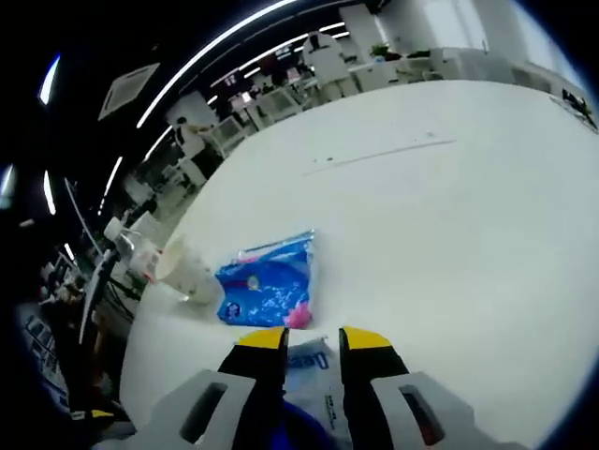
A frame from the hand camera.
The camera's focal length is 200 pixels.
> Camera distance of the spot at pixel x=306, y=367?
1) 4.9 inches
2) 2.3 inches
1) 4.9 inches
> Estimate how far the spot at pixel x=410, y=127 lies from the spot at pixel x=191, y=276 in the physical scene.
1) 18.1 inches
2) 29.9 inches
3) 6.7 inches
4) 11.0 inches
1) 18.1 inches
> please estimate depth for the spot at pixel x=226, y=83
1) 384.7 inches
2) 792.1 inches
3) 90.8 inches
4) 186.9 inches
3) 90.8 inches
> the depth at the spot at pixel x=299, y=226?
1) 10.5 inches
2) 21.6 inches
1) 10.5 inches
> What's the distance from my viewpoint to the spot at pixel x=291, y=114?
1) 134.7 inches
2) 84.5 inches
2) 84.5 inches
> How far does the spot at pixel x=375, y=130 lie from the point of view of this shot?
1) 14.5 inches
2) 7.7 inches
1) 14.5 inches
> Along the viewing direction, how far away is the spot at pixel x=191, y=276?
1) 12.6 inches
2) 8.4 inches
2) 8.4 inches
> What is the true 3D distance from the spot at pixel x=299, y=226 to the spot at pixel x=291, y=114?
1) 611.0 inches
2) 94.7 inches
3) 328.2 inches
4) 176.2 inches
2) 94.7 inches
